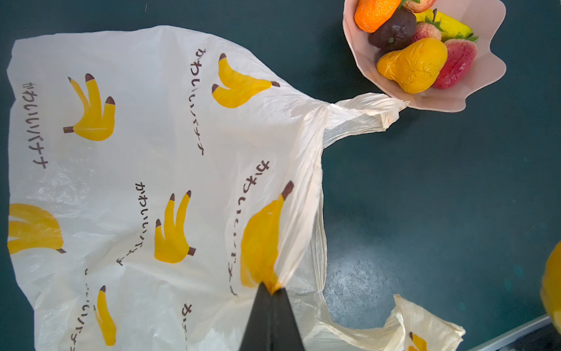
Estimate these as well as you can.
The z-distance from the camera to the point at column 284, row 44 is 354 millimeters.
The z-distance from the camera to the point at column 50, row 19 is 301 millimeters.
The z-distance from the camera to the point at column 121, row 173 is 227 millimeters.
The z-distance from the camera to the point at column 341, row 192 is 339 millimeters.
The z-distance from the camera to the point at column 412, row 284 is 337 millimeters.
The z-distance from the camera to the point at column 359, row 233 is 335 millimeters.
